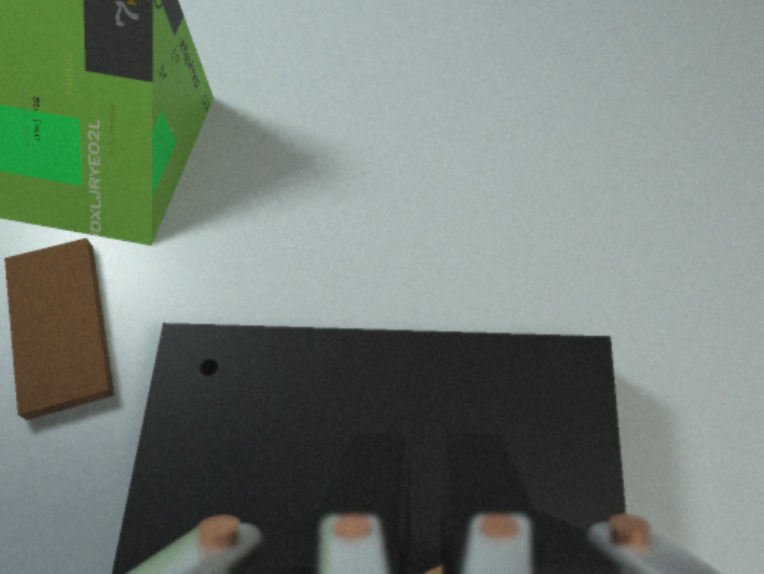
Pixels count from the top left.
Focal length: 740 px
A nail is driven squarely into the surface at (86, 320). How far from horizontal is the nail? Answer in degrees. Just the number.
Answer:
90
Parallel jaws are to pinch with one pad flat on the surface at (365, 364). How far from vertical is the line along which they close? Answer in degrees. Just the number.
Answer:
0
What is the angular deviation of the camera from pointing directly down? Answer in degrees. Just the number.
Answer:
27
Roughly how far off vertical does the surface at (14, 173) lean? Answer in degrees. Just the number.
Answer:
43
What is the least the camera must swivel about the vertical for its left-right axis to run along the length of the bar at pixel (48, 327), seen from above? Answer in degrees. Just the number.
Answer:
74
